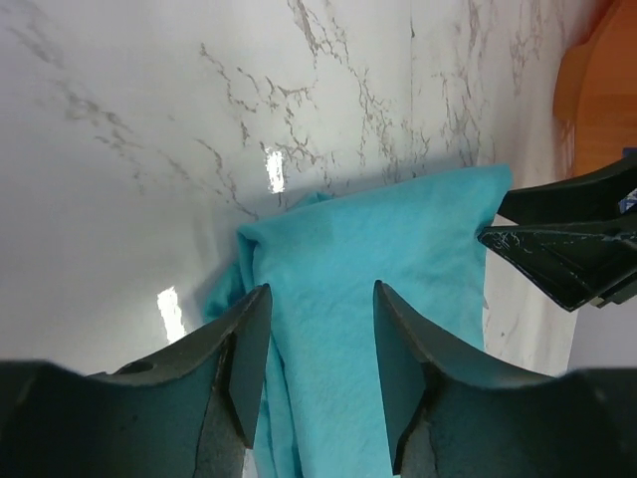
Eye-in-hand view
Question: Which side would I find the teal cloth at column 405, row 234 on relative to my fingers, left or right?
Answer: right

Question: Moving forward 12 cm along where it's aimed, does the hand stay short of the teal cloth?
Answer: no

